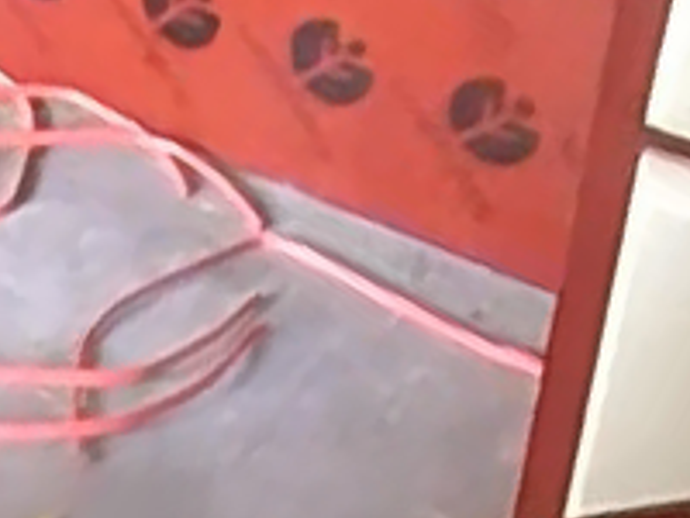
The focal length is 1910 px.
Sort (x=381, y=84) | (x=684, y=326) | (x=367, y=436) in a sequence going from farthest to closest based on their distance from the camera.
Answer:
(x=381, y=84)
(x=367, y=436)
(x=684, y=326)

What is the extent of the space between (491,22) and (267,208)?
25.9 cm

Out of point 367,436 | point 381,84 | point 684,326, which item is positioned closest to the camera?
point 684,326

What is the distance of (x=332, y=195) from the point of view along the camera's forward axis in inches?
59.19

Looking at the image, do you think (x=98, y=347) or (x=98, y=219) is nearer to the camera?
(x=98, y=347)

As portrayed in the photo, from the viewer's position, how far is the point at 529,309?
139.6 centimetres

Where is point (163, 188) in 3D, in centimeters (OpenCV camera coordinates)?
(-14.4, -5.6, 151.8)

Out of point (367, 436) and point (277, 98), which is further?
point (277, 98)

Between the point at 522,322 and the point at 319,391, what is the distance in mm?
162

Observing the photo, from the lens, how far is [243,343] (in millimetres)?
1396

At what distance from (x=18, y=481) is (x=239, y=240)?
12.76 inches

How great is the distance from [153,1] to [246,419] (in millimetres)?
378

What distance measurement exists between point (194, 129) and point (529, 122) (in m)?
0.31

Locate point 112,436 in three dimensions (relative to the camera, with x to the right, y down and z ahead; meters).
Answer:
(-0.157, 0.120, 1.278)

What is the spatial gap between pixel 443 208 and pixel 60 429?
1.164 ft

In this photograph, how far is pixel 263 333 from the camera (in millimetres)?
1414

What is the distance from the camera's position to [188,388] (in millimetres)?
1312

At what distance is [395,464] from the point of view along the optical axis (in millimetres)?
1230

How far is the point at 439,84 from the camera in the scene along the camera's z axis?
1399 millimetres

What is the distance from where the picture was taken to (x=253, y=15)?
4.815 feet

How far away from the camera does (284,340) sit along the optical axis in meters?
1.41

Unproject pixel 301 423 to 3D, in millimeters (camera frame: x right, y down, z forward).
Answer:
(-29, 112, 1304)
